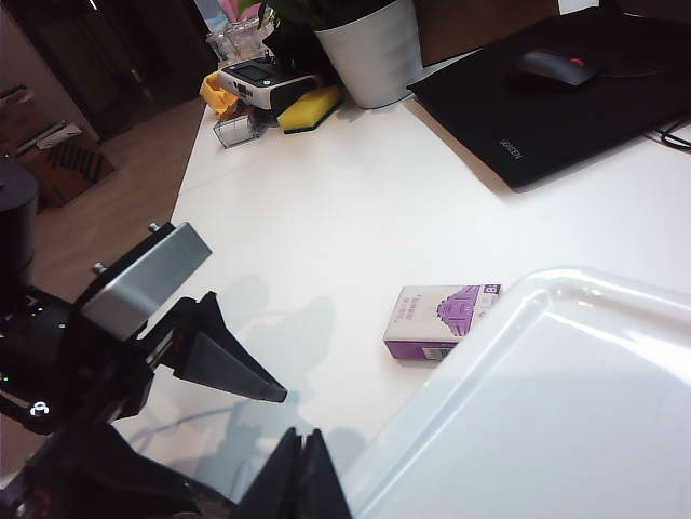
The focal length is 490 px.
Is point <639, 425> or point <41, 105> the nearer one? point <639, 425>
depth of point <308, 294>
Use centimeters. 46.1
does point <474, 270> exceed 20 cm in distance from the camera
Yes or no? yes
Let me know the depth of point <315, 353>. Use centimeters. 39.7
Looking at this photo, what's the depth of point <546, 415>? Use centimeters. 28.2
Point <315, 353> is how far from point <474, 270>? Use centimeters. 14.5
